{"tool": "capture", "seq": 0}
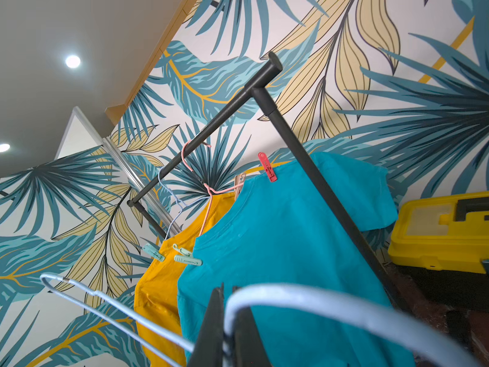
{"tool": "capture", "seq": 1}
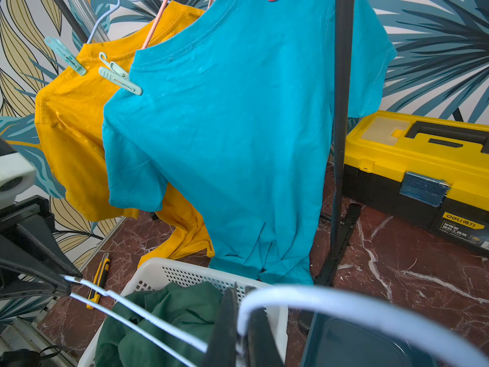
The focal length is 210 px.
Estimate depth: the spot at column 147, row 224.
73 centimetres
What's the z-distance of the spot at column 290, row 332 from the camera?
41 centimetres
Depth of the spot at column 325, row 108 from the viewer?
33 centimetres
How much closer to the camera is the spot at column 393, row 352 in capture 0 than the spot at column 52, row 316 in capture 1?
16 centimetres
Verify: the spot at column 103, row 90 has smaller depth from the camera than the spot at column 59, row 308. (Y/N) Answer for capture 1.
Y
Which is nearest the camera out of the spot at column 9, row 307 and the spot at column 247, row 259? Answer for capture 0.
the spot at column 247, row 259
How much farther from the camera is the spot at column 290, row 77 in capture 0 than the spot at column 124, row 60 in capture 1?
26 centimetres
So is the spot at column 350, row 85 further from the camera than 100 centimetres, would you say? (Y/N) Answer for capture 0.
N
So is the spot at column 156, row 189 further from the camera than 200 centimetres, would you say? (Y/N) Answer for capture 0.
N
